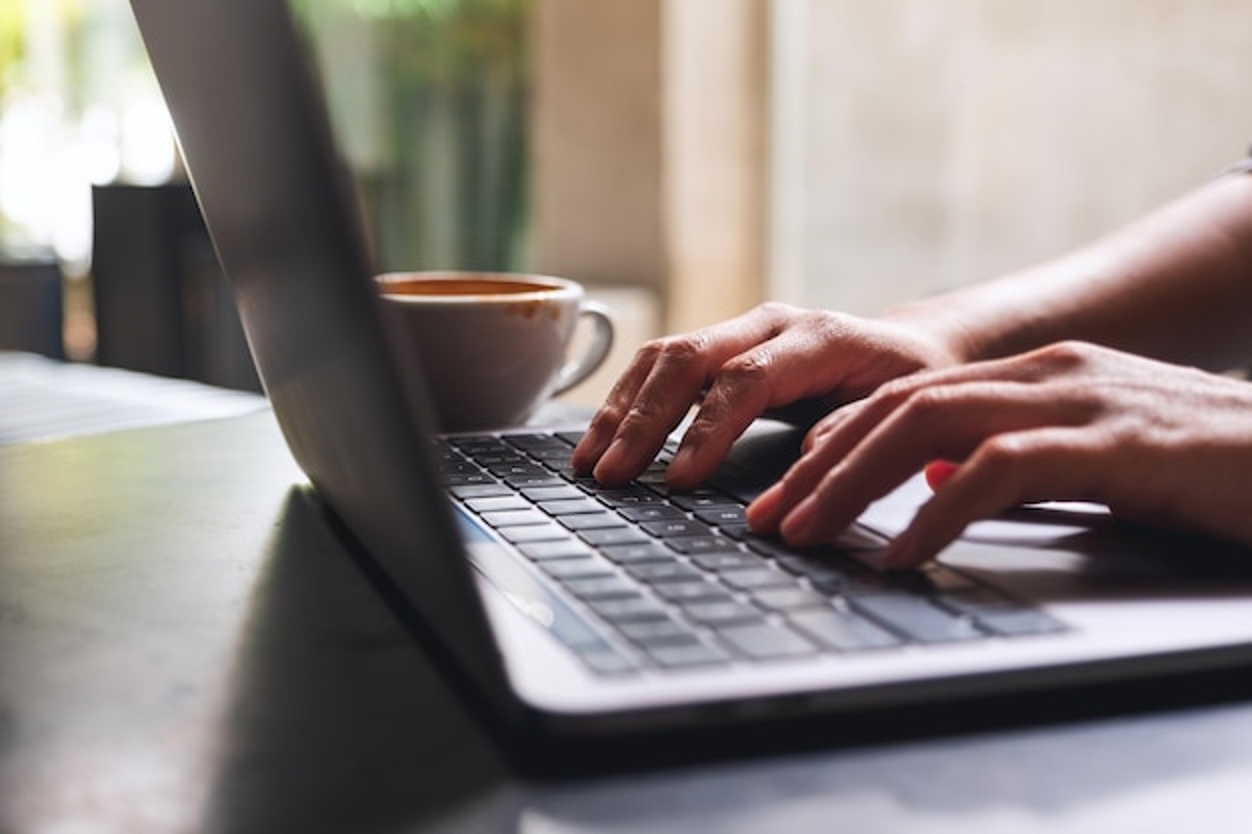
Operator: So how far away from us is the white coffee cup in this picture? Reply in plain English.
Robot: 83.4 centimetres, roughly.
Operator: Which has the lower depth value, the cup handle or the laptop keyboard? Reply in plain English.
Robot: The laptop keyboard is nearer.
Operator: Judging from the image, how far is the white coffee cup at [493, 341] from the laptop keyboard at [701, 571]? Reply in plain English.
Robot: About 26.4 centimetres apart.
